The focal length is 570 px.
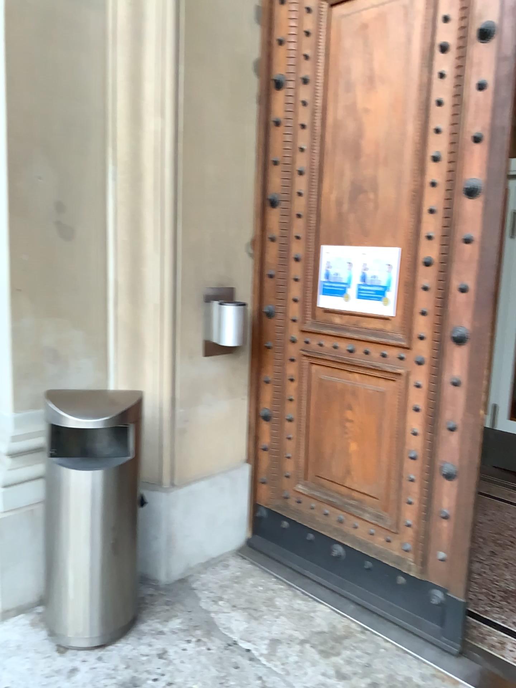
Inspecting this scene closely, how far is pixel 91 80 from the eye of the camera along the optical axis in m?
2.64

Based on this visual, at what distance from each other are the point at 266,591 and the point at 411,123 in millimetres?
2255

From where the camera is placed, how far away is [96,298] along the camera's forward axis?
9.06 ft

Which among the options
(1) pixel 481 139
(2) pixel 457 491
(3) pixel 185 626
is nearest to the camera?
(1) pixel 481 139

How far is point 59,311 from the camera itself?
270 cm

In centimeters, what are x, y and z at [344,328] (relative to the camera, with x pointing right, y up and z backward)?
(41, 4, -273)

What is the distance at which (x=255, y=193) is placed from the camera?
291 centimetres

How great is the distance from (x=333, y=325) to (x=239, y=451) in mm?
908

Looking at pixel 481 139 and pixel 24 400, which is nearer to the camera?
pixel 481 139

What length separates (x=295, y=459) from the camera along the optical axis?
9.86 ft

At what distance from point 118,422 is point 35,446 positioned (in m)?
0.52

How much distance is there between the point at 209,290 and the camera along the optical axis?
2.85m

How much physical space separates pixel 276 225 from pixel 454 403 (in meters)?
1.24

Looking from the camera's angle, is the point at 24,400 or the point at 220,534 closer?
the point at 24,400

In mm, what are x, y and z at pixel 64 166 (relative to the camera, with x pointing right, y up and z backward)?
(-883, 779, -2629)

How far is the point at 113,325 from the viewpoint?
2750 mm

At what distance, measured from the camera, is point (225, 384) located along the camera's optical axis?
300 centimetres

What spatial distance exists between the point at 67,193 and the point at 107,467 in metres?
1.28

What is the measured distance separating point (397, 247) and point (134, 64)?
4.80ft

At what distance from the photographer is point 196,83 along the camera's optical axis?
8.75 ft

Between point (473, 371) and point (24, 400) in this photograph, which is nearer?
point (473, 371)

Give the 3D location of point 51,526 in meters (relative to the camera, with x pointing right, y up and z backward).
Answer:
(-0.86, -0.79, -2.38)

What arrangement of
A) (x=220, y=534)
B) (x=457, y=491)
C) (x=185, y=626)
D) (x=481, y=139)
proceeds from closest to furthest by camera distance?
1. (x=481, y=139)
2. (x=457, y=491)
3. (x=185, y=626)
4. (x=220, y=534)
